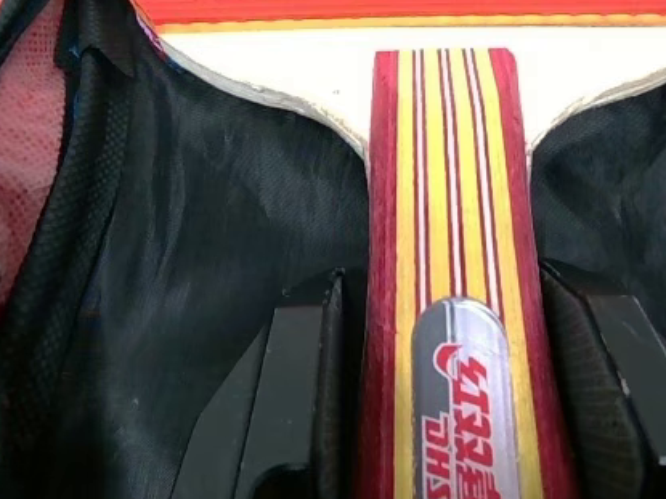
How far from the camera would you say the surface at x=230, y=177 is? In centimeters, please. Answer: 11.8 cm.
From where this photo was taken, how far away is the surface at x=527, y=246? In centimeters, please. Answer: 8.7 cm.
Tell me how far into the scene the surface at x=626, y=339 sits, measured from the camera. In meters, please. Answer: 0.070 m.
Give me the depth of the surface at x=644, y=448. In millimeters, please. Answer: 59 mm.
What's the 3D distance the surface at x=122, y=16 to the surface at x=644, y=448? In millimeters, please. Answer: 127 mm.
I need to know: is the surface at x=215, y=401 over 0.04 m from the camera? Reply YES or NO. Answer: YES.
